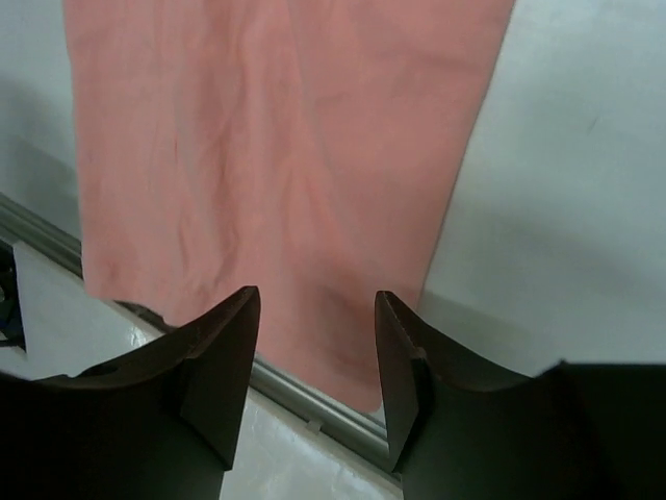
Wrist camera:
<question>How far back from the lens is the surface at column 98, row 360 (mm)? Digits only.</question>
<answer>319</answer>
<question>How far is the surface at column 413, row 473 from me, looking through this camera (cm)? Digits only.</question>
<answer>8.3</answer>
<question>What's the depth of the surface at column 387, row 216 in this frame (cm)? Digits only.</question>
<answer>17.8</answer>
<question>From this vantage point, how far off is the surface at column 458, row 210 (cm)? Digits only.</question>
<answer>16.3</answer>
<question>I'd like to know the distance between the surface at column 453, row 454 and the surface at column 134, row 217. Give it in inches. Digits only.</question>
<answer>9.8</answer>
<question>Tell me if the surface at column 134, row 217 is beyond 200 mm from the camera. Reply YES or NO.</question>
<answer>YES</answer>
